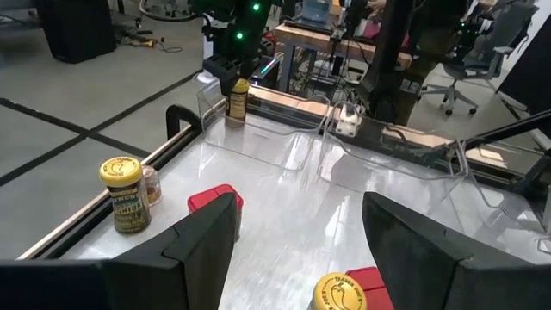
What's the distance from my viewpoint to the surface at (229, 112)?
63.8 cm
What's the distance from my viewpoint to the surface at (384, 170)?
60.9 cm
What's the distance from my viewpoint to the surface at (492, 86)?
367.1 cm
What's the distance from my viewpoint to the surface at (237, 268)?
38.4 cm
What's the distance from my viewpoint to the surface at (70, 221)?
39.1 cm
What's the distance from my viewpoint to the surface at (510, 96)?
341.2 cm
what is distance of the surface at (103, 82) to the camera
262.5 cm
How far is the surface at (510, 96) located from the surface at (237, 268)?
432.1 cm
